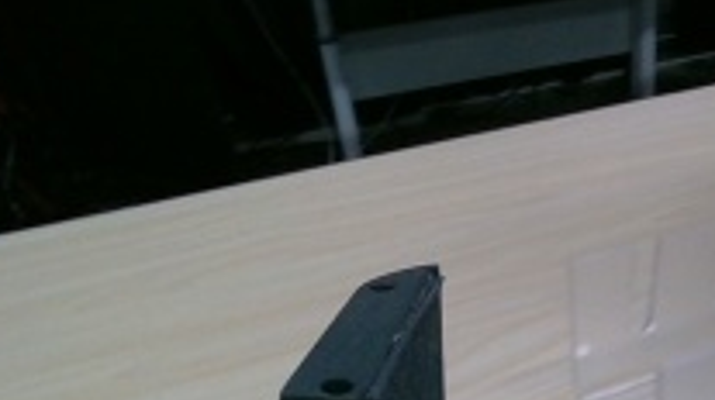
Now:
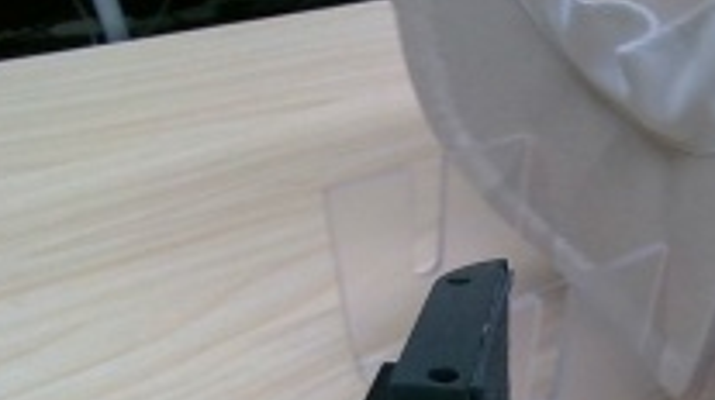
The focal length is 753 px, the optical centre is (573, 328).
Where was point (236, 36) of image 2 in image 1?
[475, 144]
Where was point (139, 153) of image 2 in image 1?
[408, 237]
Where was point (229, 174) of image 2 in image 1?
[475, 253]
